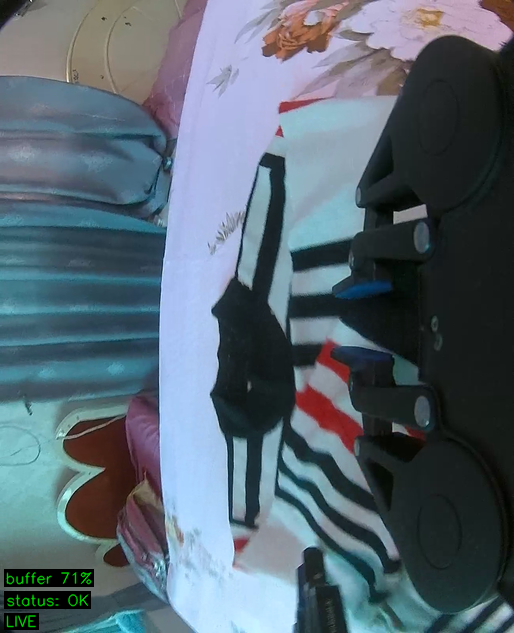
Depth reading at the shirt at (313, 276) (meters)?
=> 0.212 m
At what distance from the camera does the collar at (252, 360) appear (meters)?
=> 0.266 m
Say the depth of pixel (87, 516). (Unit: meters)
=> 1.273 m
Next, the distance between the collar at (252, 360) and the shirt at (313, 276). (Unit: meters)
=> 0.099 m
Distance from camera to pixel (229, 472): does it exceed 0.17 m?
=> yes
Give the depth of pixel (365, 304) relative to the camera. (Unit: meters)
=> 0.175 m
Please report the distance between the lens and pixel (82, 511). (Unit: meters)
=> 1.253 m
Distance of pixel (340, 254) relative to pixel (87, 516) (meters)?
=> 2.021 m
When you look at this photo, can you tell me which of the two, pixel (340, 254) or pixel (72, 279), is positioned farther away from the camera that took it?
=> pixel (72, 279)
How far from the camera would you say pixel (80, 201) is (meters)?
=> 1.003 m
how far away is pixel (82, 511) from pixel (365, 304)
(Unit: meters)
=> 1.981 m
